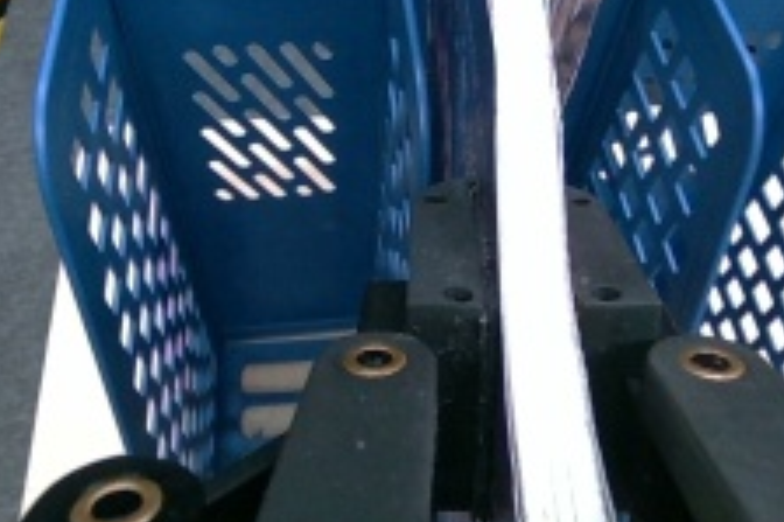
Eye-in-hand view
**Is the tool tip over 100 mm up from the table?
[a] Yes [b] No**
a

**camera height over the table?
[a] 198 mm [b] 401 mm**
b

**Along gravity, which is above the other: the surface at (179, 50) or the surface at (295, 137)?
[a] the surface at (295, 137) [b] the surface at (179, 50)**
b

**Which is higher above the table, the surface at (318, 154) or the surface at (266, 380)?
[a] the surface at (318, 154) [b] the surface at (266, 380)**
a

